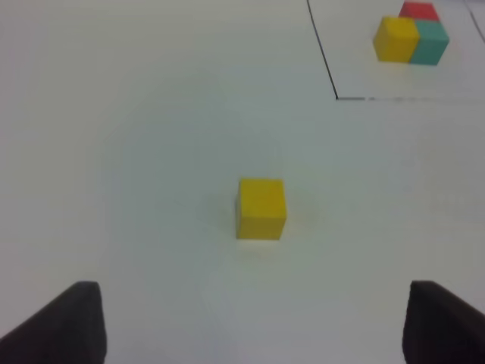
(1) Width across the yellow block near (396,39), please. (Unit: mm)
Solution: 54 millimeters.
(2) For my lab report, what is the width of the yellow cube near (261,206)? (Unit: mm)
Solution: 40 millimeters.
(3) Say the depth of the yellow block near (396,39). (Unit: mm)
Solution: 547 millimeters.
